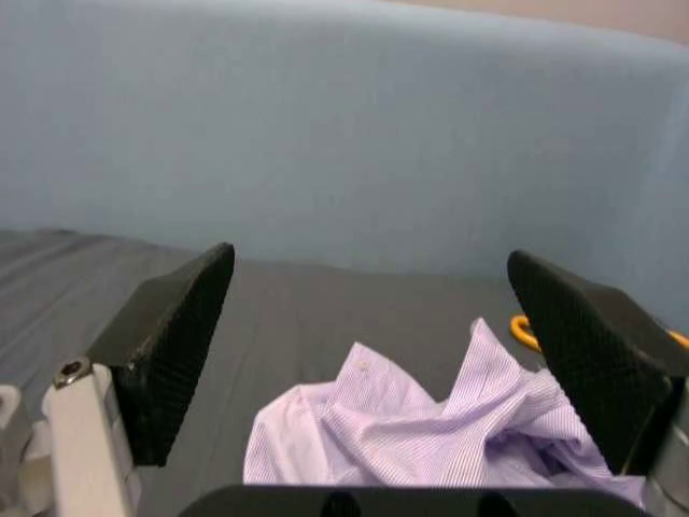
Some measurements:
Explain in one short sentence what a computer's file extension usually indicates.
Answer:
A file extension usually indicates the file's format, which helps the computer choose a program to open it.
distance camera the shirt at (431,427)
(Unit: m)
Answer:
0.282 m
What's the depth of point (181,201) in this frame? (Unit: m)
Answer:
0.672 m
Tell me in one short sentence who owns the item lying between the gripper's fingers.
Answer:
I can't tell who owns it from the photo.
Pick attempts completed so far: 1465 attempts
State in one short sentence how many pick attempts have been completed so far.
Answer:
So far, 1465 pick attempts have been completed.
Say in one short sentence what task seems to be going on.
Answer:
The gripper seems to be about to pick up or handle a crumpled piece of striped cloth.
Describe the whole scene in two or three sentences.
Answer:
A crumpled, light purple and white striped cloth, possibly a shirt, lies on a dark grey surface between two black gripper fingers. A plain blue-grey surface rises behind it. Part of something yellow-orange shows behind the right finger.
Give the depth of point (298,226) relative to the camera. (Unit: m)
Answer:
0.689 m
